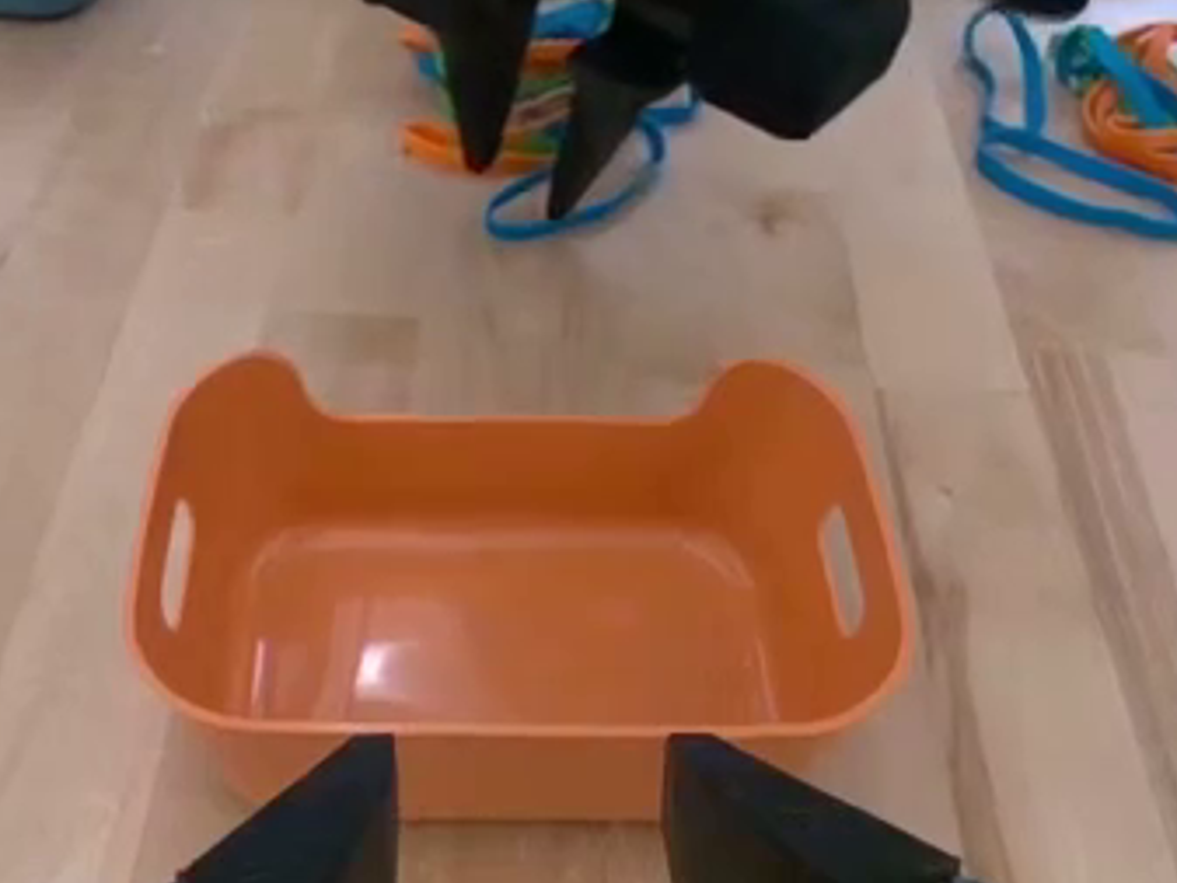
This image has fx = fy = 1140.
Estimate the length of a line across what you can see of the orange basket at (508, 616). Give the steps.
Actual size ≈ 15.6 cm
Opposite edges: (131, 583), (913, 594)
Size in pixels = sqrt((913 - 131)^2 + (594 - 583)^2) = 782 px
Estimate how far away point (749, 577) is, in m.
0.289
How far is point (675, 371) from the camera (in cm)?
34.6
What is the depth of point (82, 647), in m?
0.288
